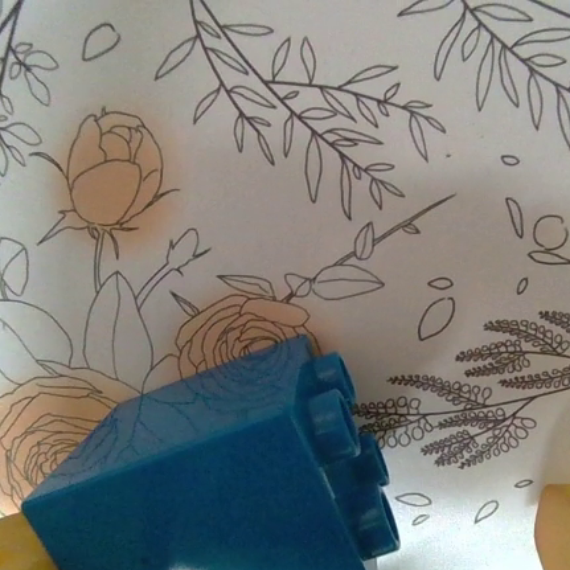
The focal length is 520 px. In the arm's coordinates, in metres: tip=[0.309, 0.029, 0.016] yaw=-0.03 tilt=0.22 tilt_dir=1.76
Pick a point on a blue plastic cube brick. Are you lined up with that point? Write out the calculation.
Blue plastic cube brick: at (221, 508)
Going straight down, the gripper lands at: (333, 513)
Error right in the image ≈ -0.013 m
Error up in the image ≈ 0.018 m
Image right, in the arm's axes = (cos(yaw), sin(yaw)) = (cos(-0.03), sin(-0.03)) = (1.000, -0.030)
Image up, in the arm's axes = (-sin(yaw), cos(yaw)) = (0.030, 1.000)
Move = error right · image right + error up · image up = -0.013 · (1.000, -0.030) + 0.018 · (0.030, 1.000) = (-0.012, 0.018) m
Goal = tip + move = (0.309, 0.029) + (-0.012, 0.018) = (0.297, 0.047) m
Length of the move = √((-0.012)² + 0.018²) = 0.022 m
Lined up (within 0.02 m)? 0.022 ≥ 0.02, so no
